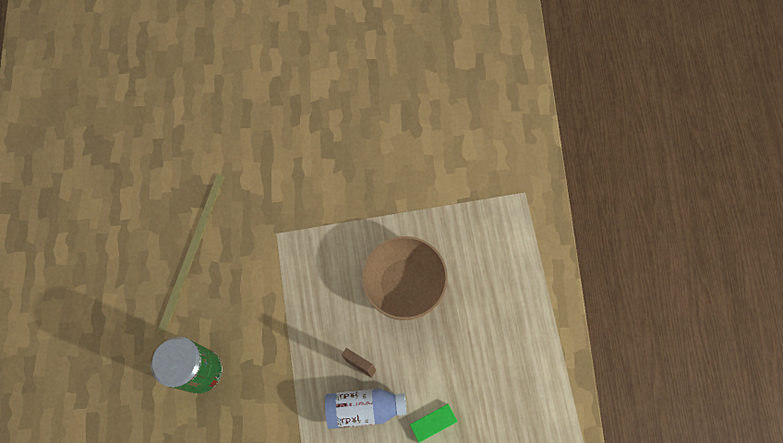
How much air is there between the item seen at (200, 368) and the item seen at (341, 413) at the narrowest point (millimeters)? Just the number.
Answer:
160
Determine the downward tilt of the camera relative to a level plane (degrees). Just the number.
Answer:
72
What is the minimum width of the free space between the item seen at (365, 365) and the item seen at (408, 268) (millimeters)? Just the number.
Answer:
70
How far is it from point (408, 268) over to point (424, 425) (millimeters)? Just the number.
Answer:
230
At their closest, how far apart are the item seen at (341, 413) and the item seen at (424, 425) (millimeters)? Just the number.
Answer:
16
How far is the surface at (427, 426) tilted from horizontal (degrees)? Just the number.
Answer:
0
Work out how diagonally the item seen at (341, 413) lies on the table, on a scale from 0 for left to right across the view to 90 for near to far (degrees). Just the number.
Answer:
5
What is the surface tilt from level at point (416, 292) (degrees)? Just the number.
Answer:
0
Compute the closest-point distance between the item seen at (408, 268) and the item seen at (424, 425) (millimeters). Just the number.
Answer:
127
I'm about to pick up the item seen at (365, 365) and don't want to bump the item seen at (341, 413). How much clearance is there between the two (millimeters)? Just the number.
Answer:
18
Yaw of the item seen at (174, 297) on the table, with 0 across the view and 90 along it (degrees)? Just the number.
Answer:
74
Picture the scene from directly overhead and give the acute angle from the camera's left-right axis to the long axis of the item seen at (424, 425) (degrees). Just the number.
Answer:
27
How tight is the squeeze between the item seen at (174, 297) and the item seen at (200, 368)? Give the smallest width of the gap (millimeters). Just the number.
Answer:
48
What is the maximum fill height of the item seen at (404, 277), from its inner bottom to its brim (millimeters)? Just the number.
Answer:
41
